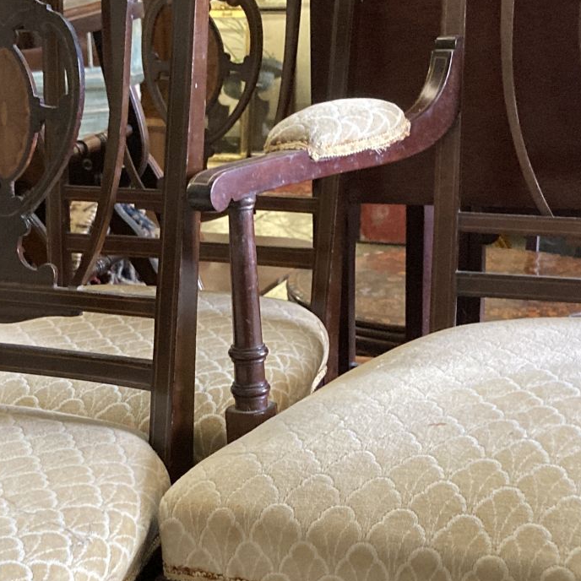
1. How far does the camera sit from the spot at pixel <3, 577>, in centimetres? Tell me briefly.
126 cm or so.
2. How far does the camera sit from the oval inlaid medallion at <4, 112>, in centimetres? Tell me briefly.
161 cm or so.
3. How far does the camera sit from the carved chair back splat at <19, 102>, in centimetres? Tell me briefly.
160 cm or so.
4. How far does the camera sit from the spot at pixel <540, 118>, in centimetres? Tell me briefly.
196 cm or so.
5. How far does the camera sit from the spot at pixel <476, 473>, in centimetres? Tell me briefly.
132 cm or so.
